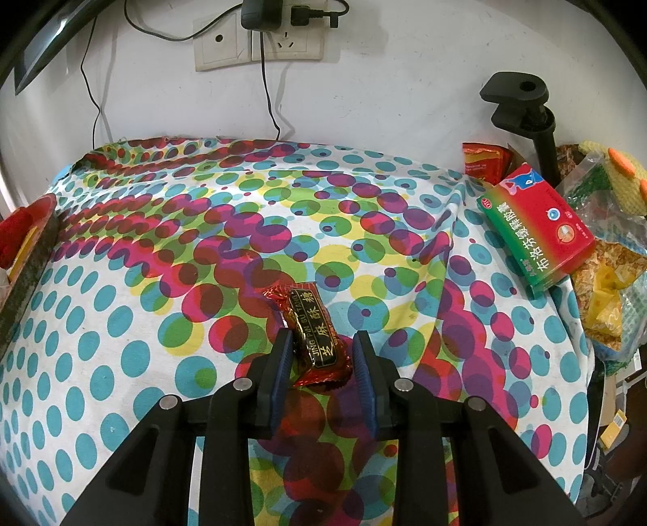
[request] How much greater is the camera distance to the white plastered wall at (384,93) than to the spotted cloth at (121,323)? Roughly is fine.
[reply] 8 centimetres
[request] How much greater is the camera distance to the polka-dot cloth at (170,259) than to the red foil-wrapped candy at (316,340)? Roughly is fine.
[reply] 5 centimetres
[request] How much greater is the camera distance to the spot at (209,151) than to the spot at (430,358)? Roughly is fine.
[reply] 16 centimetres
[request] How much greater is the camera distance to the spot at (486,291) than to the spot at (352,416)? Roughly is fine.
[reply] 4 centimetres
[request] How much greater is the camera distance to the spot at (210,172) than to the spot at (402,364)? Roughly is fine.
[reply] 13 centimetres
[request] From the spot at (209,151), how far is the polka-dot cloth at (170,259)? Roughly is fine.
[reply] 19 centimetres
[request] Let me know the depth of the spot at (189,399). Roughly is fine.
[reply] 10 centimetres
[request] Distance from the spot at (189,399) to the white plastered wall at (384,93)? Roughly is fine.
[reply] 30 centimetres
